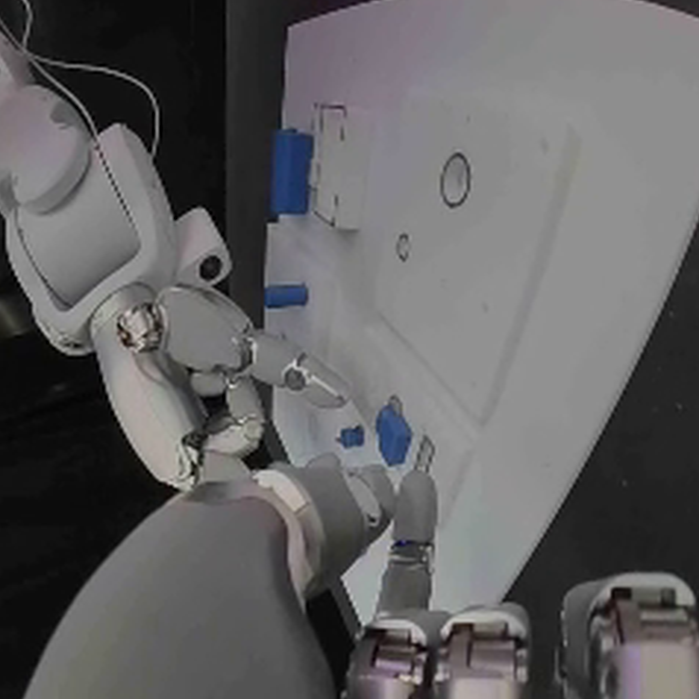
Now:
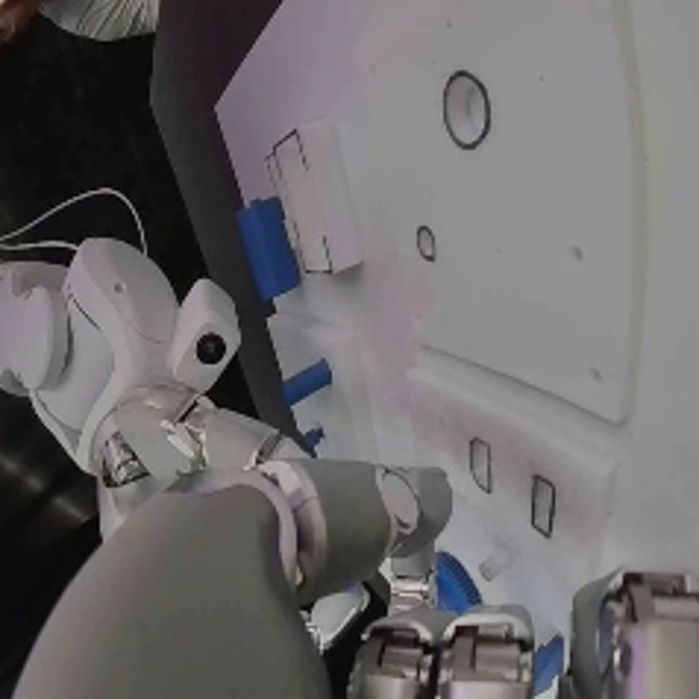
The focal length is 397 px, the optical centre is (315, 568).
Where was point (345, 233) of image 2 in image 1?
[353, 204]
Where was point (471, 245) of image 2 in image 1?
[429, 267]
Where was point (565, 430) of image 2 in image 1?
[451, 412]
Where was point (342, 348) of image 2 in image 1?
[321, 283]
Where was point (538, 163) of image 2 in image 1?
[483, 244]
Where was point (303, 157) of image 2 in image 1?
[343, 130]
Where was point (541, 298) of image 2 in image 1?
[458, 323]
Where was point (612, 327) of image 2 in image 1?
[491, 361]
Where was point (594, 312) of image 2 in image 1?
[484, 348]
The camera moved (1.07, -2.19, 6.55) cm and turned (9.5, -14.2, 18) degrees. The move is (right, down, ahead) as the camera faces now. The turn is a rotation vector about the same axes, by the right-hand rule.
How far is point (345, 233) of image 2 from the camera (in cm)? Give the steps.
In image 1: (353, 204)
Lens distortion: too large to triangulate
Depth ≈ 18.3 cm
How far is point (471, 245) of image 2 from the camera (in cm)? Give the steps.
In image 1: (429, 267)
Lens distortion: too large to triangulate
Depth ≈ 11.8 cm
